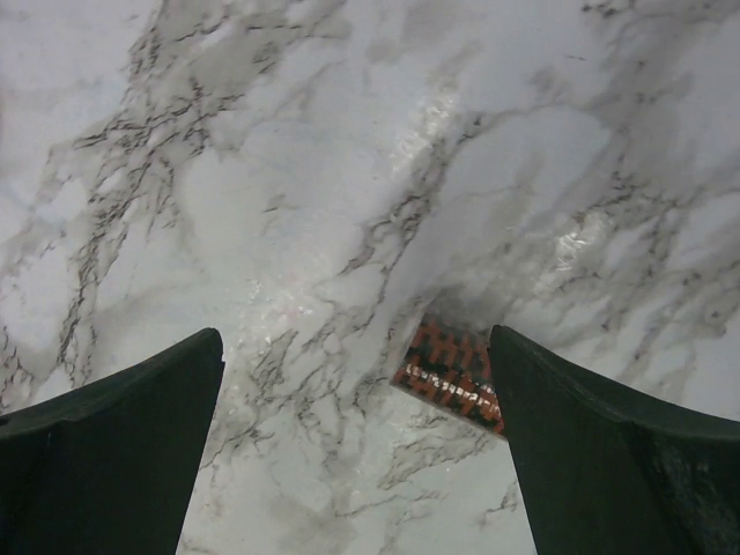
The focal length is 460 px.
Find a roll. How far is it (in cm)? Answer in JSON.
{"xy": [453, 372], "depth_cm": 19.6}
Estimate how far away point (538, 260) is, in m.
0.221
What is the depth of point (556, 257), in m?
0.219
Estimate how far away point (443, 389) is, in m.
0.198
